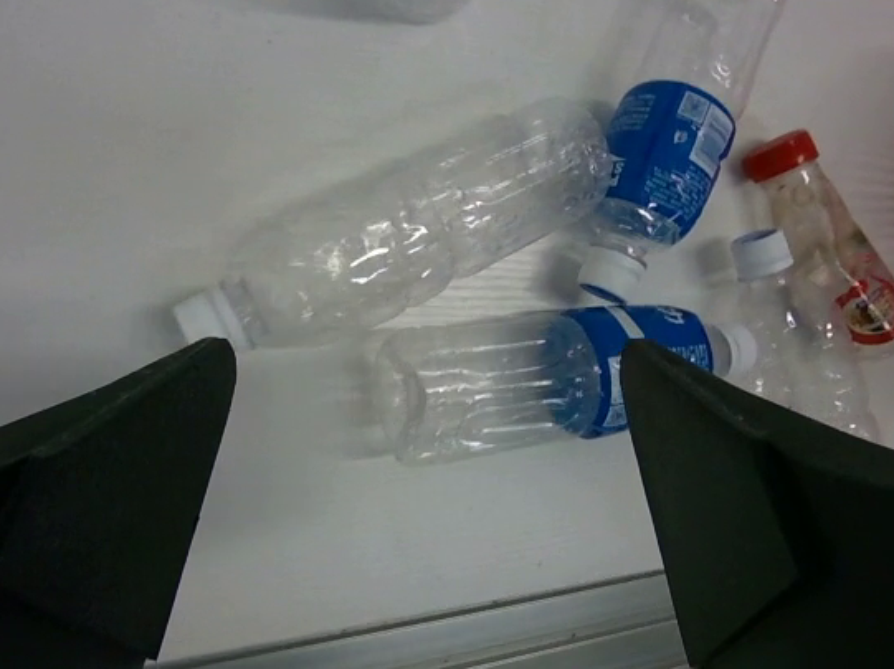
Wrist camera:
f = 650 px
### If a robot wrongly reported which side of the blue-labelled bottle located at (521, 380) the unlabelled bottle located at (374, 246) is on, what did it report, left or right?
right

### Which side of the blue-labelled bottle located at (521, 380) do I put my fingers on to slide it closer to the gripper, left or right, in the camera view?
right

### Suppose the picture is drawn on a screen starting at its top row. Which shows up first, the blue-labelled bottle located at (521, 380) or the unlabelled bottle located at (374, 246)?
the unlabelled bottle

